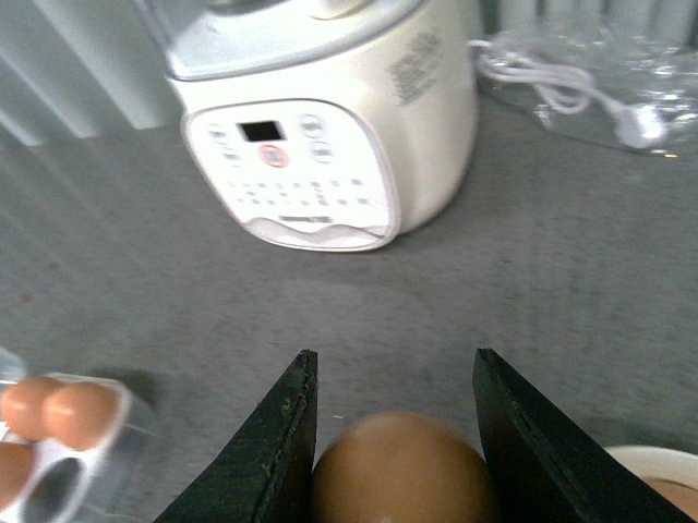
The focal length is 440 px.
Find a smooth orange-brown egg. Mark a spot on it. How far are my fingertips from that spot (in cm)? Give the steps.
Where the fingertips would meet: at (384, 364), depth: about 10.0 cm
Smooth orange-brown egg: at (79, 413), depth: about 27.5 cm
Forward = object depth - fingertip depth = 27.5 - 10.0 = 17.5 cm
Right of the fingertips: about -18.1 cm
Down from the fingertips: about 7.1 cm
Total distance = sqrt(forward^2 + right^2 + down^2) = sqrt(17.5^2 + (-18.1)^2 + 7.1^2) = 26.2 cm
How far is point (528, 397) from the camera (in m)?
0.08
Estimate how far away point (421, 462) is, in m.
0.08
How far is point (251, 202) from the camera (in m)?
0.33
